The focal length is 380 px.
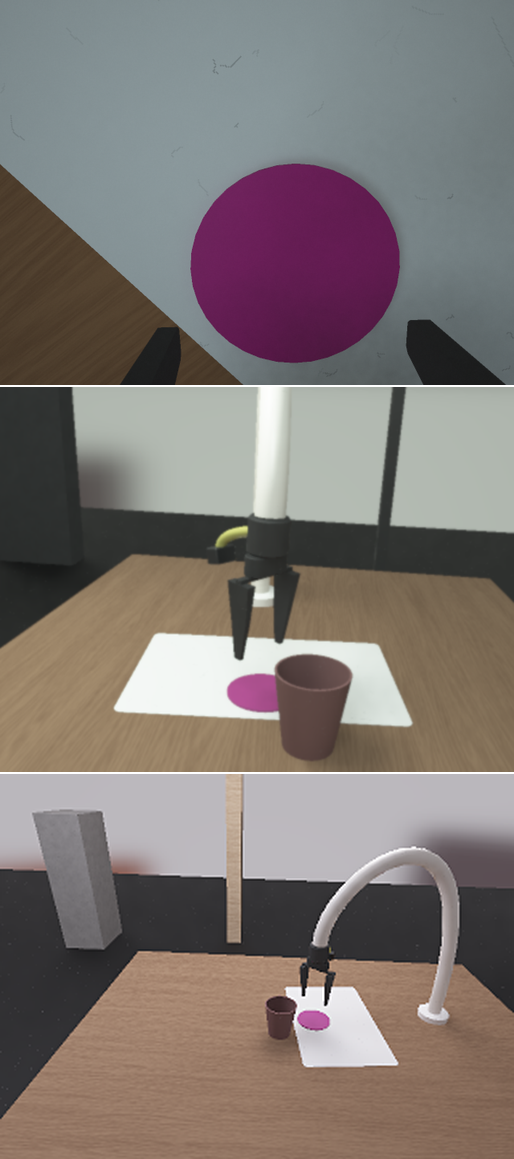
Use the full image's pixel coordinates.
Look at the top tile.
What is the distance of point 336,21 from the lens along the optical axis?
0.553 feet

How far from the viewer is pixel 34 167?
0.589 feet

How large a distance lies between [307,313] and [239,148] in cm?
9.0

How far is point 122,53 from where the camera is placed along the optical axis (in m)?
0.170

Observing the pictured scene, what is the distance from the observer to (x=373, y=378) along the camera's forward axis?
0.200m

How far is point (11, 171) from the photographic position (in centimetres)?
18.0

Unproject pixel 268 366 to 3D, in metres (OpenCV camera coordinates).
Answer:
(0.006, 0.092, 0.199)

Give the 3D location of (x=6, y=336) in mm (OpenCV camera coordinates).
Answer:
(-130, 75, 196)

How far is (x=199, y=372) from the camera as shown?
0.656ft

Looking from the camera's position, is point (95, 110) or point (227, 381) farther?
point (227, 381)

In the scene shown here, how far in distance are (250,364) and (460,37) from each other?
0.189 m

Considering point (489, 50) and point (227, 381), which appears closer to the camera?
point (489, 50)

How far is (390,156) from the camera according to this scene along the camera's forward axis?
179 mm

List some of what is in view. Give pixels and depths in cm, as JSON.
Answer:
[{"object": "coaster", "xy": [295, 263], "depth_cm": 18.4}]

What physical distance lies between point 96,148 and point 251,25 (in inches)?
3.60

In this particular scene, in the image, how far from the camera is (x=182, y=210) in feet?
0.602

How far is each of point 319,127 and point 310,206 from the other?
3.8 centimetres
